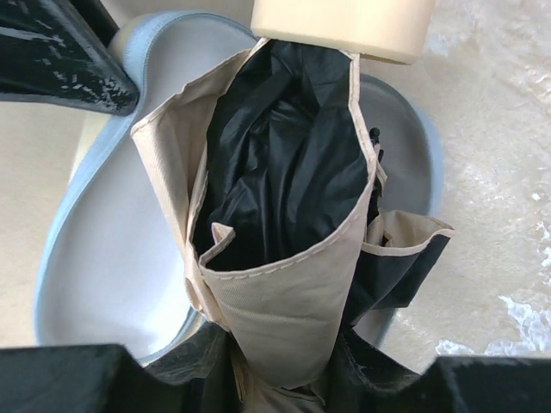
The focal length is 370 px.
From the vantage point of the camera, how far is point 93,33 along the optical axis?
0.407ft

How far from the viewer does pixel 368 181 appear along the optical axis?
0.279 ft

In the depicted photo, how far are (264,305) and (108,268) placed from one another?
0.114 m

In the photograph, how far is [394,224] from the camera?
0.106 m

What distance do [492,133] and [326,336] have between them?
0.121 m

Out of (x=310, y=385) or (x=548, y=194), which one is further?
(x=548, y=194)

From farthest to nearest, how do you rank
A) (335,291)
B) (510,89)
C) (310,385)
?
(510,89)
(310,385)
(335,291)

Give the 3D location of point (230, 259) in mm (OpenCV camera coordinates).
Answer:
(-12, 14, 96)

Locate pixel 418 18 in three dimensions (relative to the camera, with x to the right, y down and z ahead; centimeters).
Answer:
(3.5, -4.6, 9.1)

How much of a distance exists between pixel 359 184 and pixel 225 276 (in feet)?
0.123

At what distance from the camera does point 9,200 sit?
0.771ft

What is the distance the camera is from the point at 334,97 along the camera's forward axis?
96 mm

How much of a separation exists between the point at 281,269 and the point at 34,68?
105 mm

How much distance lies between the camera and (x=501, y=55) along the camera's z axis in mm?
150

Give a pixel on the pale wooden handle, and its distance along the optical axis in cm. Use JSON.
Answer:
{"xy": [344, 25], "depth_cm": 9.3}

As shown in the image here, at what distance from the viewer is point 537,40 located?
0.146 meters

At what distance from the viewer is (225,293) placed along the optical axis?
0.088 metres
